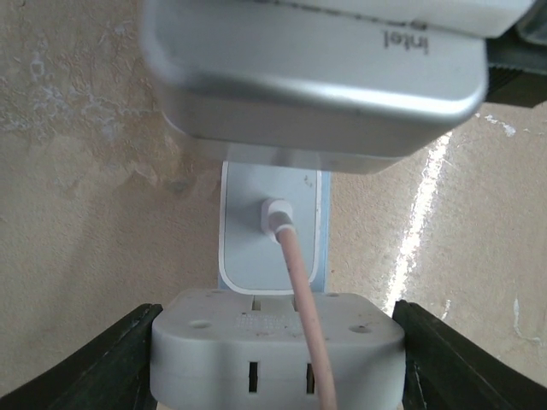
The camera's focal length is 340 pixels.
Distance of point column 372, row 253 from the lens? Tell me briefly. From the lens, point column 372, row 253 is about 168mm away.
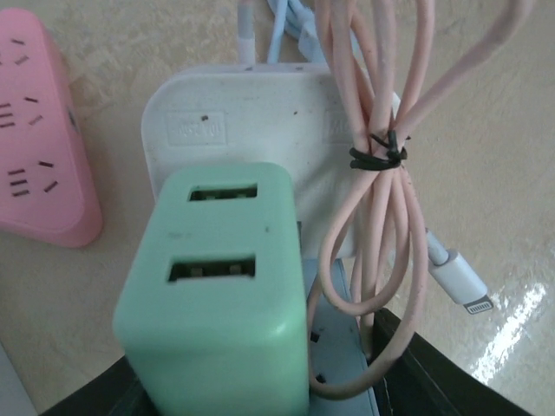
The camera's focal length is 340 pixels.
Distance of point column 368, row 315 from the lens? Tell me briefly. From the lens, point column 368, row 315 is about 82mm away.
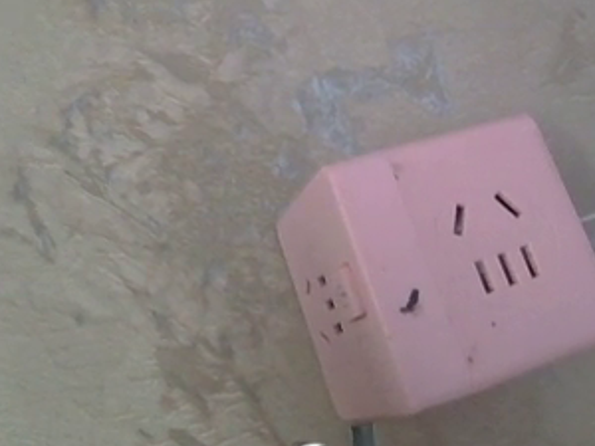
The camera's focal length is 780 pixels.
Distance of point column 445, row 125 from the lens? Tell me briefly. From the lens, point column 445, row 125 is about 259mm away.
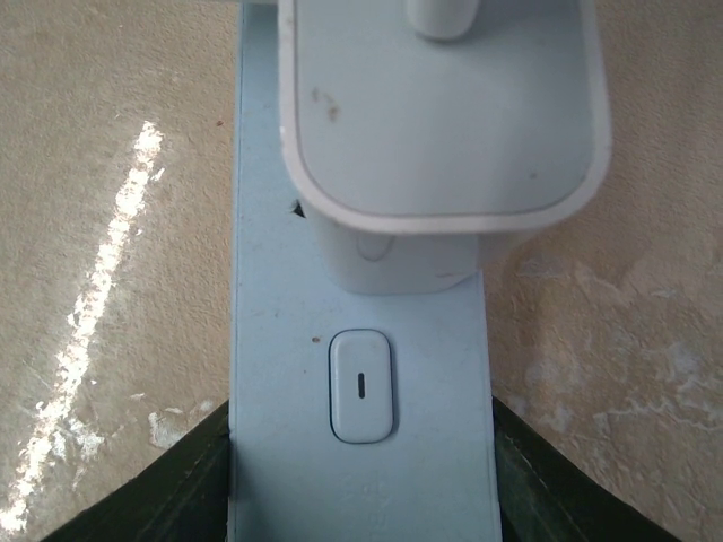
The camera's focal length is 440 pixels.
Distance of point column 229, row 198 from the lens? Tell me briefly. From the lens, point column 229, row 198 is about 107mm away.
